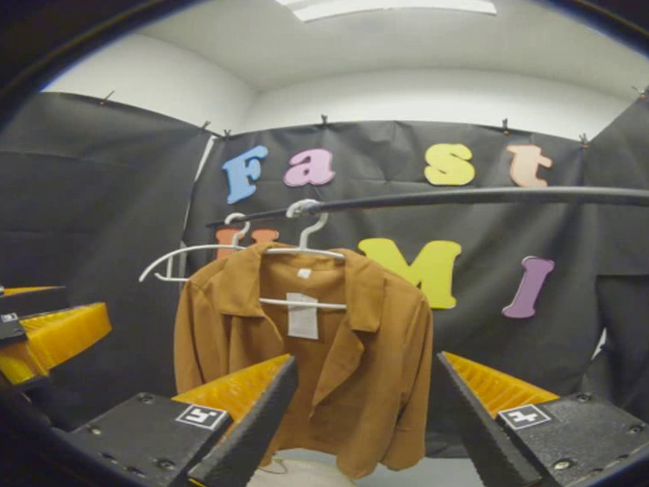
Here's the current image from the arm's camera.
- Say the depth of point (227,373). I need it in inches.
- 13.9 in
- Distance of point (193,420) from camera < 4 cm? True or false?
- False
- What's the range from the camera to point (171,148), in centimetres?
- 94.7 cm
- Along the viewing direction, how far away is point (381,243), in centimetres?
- 88.3 cm
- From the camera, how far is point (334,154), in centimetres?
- 96.5 cm
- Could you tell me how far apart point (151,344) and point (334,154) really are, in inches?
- 47.5 in
